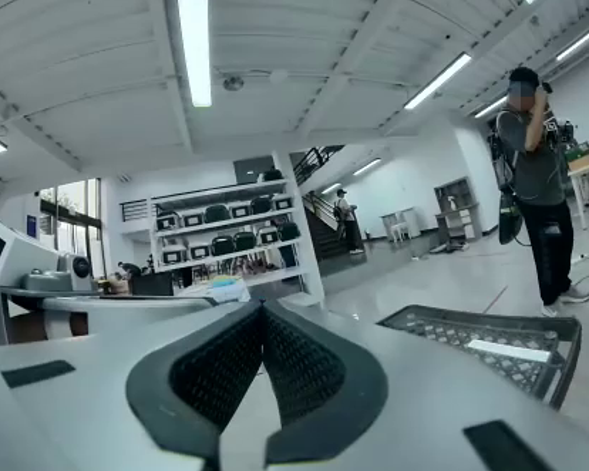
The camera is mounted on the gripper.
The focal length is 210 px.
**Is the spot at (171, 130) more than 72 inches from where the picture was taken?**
Yep.

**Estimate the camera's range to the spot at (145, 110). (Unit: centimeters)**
The depth is 199.6 centimeters.

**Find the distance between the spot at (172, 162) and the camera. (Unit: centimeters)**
About 302.9 centimeters.

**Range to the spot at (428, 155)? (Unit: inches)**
Maybe 187.0 inches.

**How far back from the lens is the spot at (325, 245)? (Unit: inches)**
Looks like 243.4 inches.

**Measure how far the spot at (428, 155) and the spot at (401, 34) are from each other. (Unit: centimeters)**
Roughly 358.6 centimeters.

